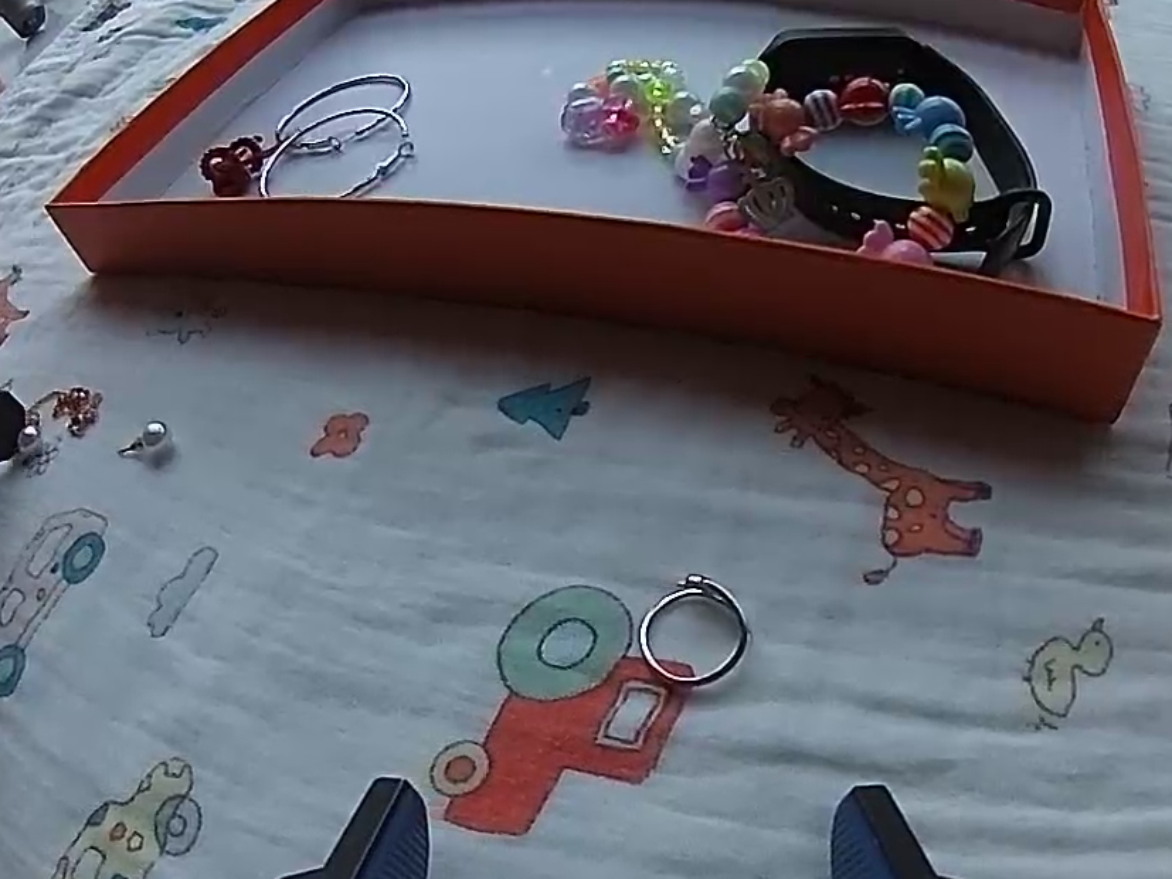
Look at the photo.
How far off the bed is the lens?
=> The camera is at 5.1 inches.
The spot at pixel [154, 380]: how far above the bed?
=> Its height is 0.0 inches.
